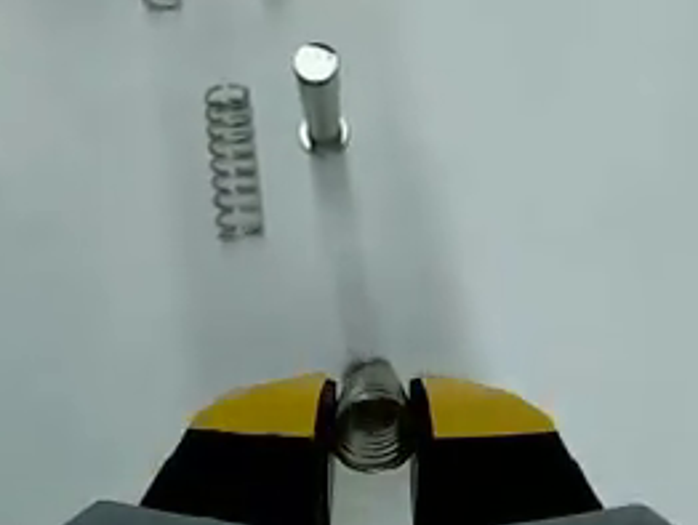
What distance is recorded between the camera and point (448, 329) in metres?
0.18

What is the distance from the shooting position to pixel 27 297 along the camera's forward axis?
18.3 centimetres

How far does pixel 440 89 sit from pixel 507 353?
96mm

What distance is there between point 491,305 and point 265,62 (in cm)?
11.8

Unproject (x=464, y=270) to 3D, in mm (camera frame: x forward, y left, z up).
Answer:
(185, -38, -3)

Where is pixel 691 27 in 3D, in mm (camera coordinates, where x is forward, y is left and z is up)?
(199, -152, 95)

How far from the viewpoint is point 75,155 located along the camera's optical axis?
0.624 ft

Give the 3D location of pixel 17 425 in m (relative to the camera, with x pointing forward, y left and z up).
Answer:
(0.176, 0.119, -0.066)

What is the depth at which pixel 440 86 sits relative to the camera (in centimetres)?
19.4

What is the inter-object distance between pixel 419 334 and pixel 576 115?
0.324ft

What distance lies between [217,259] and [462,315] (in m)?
0.08

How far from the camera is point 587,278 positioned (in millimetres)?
185

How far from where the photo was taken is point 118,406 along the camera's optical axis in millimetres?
178

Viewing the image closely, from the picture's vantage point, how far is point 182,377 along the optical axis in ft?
0.59

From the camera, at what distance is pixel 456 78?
195 mm

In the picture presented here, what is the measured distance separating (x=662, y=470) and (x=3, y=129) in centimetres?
28.2

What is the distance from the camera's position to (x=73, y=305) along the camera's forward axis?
0.18 meters
